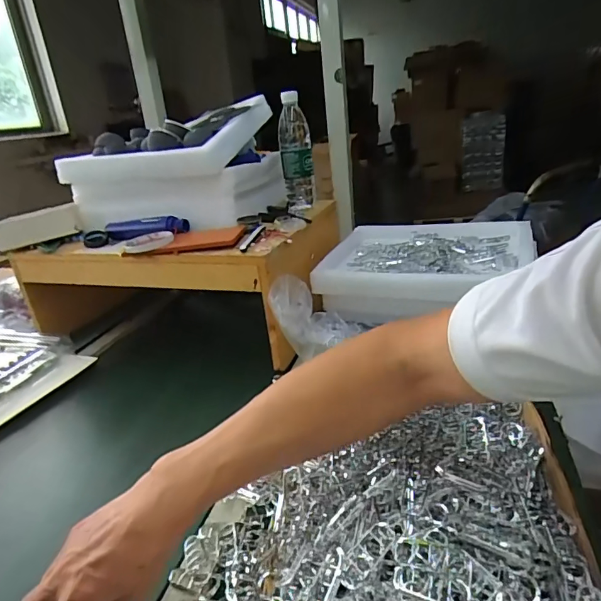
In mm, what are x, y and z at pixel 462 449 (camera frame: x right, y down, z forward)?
(158, 145, 446)

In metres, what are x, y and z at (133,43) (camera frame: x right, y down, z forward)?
(-0.401, -0.618, 1.091)

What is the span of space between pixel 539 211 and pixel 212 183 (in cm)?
163.7

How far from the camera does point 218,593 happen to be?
41.8 centimetres

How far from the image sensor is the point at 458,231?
0.927m

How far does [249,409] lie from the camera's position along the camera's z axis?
0.405 m

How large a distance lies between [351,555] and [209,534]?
0.191m

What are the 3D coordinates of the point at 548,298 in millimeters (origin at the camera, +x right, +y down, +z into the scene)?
(159, -1, 291)

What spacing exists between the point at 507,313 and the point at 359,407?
0.149 meters

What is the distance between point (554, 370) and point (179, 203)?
0.719 meters

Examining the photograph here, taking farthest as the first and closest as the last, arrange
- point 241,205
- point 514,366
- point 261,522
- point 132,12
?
point 132,12
point 241,205
point 261,522
point 514,366

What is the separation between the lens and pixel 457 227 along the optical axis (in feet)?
3.062

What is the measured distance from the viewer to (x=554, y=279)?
0.291m

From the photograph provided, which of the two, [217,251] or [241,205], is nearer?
[217,251]

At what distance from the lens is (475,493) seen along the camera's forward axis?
1.314 feet

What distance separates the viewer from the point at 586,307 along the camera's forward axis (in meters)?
0.275

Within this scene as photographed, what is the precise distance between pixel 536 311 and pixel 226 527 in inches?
14.73

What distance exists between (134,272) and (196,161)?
0.221 metres

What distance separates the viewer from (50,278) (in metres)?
0.885

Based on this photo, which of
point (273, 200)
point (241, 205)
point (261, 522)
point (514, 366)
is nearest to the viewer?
point (514, 366)

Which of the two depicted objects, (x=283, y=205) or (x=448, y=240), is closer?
(x=448, y=240)

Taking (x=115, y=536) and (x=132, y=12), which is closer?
(x=115, y=536)

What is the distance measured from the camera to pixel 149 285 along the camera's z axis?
794mm
